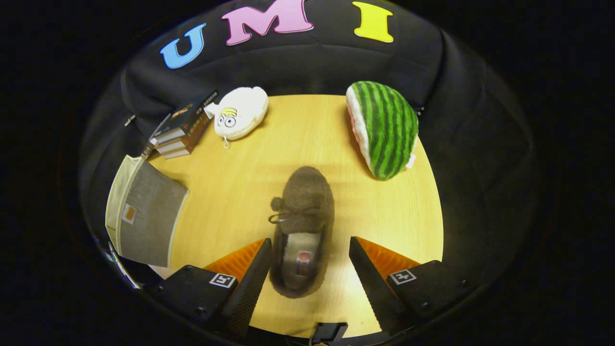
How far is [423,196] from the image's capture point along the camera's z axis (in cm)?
27.5

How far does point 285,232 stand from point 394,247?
19.4 cm

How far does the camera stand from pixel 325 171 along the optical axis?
327mm

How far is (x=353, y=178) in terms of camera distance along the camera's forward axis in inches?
12.31

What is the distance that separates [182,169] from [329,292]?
53.0 centimetres

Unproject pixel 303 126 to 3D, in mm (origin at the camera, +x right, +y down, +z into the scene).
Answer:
(-22, -168, 415)

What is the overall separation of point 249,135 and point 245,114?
79 mm

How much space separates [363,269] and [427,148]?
33.58 inches

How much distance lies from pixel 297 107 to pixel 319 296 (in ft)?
1.881

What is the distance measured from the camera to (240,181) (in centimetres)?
32.7

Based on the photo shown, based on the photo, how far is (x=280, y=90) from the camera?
576 millimetres

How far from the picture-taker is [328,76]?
0.510 m

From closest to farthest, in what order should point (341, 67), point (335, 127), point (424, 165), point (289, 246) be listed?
point (289, 246)
point (424, 165)
point (335, 127)
point (341, 67)

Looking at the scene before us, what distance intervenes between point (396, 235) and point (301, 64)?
69.9 centimetres

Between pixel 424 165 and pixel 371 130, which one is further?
pixel 424 165

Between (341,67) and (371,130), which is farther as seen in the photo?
(341,67)

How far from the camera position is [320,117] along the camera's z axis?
0.432 metres

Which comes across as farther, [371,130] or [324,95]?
[324,95]

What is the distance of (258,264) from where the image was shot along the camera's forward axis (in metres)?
0.097

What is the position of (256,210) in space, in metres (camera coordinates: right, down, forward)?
(-0.106, 0.070, 0.287)

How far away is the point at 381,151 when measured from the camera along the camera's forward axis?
0.862 feet

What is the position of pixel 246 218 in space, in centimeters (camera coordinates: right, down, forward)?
(-12.7, 8.8, 27.9)

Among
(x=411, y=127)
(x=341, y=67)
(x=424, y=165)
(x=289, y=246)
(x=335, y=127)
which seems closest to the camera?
(x=289, y=246)
